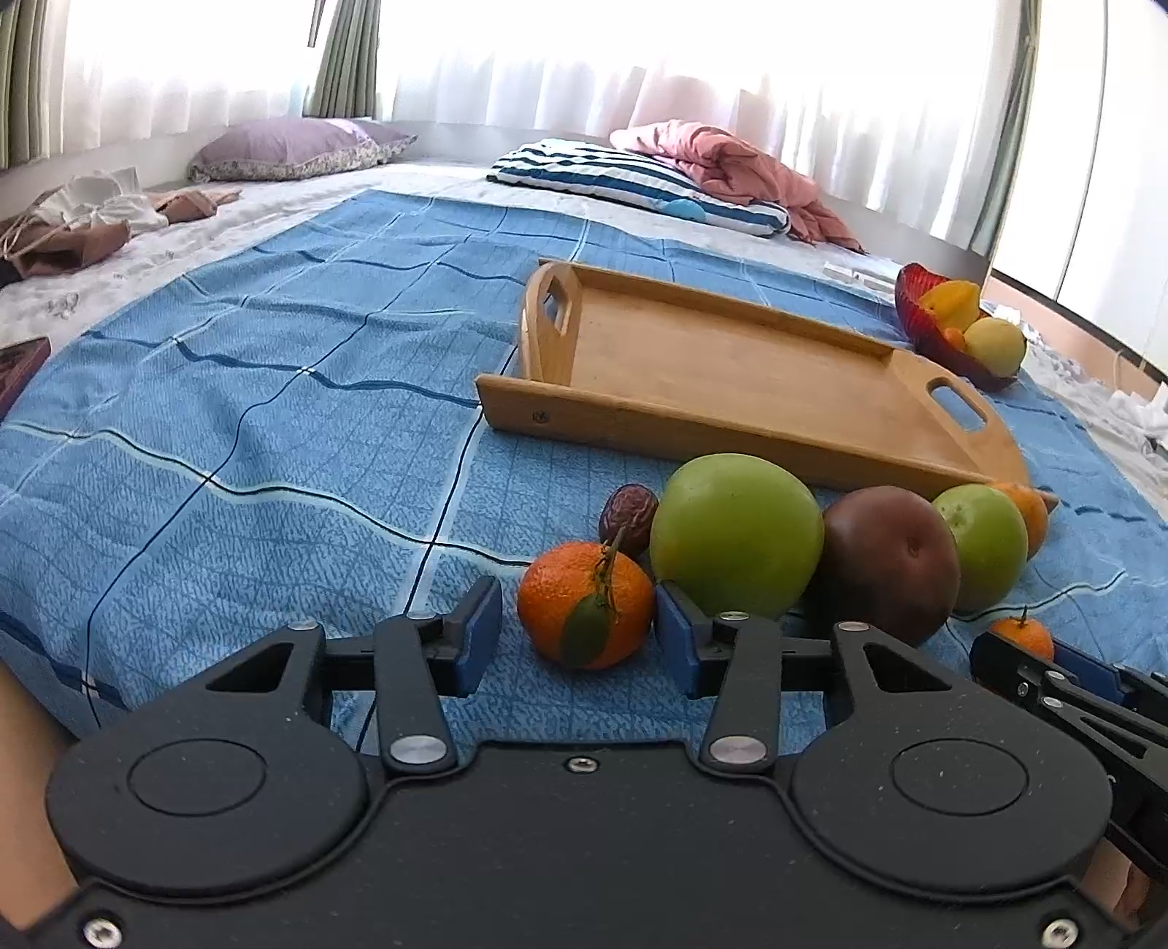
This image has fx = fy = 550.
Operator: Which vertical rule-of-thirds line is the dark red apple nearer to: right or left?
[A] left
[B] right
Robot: B
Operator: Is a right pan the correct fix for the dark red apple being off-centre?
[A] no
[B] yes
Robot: B
